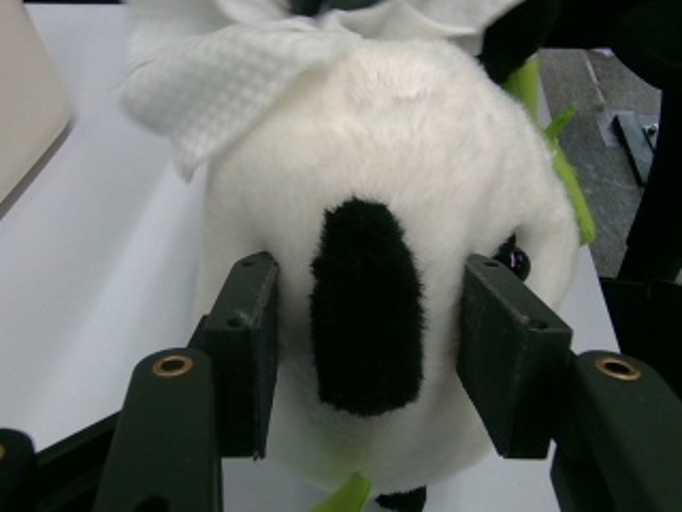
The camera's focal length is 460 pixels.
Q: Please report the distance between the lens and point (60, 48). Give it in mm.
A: Roughly 383 mm.
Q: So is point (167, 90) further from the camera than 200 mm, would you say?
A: No.
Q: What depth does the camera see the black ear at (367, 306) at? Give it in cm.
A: Roughly 9.1 cm.
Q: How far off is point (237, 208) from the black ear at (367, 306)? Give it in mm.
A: Roughly 35 mm.
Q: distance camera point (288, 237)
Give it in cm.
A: Roughly 9.3 cm.
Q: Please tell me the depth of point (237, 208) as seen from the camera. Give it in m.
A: Roughly 0.100 m.
